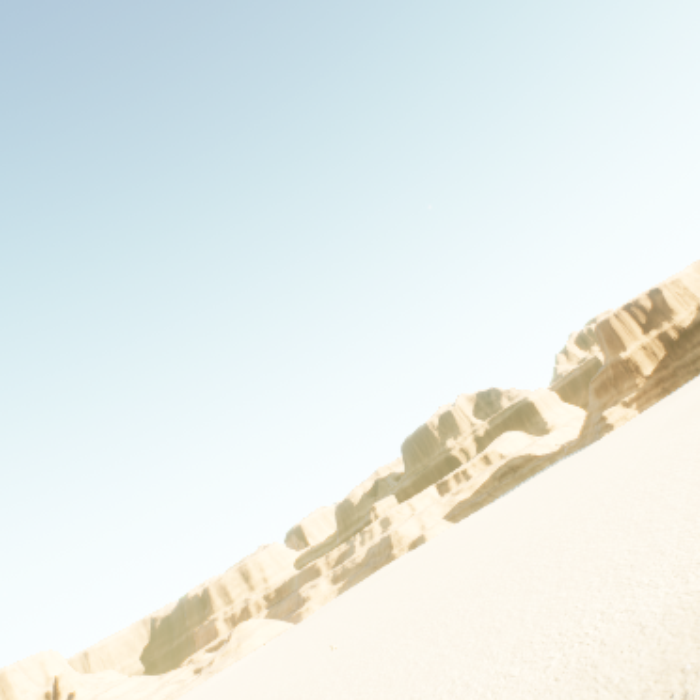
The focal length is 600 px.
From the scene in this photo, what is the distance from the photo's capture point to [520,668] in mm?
10133

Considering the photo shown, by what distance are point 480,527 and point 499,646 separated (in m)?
46.4

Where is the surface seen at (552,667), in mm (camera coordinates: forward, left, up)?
(9225, -3380, -5315)

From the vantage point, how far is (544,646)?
10.5m

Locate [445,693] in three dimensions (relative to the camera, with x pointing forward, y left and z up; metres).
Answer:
(11.57, -1.96, -7.05)

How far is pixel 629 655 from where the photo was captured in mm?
7764

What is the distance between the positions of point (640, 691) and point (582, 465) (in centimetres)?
5116

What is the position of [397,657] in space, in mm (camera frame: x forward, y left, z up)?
(18381, -1581, -9879)

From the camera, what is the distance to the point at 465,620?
17.5 metres

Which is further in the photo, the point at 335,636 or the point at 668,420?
the point at 668,420

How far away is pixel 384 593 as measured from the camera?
49.3 m

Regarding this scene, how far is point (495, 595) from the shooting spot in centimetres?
1828

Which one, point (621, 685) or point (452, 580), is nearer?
point (621, 685)

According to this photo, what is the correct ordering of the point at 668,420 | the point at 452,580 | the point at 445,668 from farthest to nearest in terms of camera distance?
the point at 668,420
the point at 452,580
the point at 445,668

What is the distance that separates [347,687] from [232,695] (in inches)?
1182

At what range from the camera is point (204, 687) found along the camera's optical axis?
3125 inches

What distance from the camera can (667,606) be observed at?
859 centimetres

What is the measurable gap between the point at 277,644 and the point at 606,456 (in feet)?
176

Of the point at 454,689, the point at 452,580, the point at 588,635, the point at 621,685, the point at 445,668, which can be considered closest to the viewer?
the point at 621,685

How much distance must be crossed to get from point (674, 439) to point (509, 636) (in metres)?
21.6

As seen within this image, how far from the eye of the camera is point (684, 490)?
16.0 m

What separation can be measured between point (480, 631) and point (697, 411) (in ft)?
96.9

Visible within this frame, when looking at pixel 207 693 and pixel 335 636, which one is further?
pixel 207 693
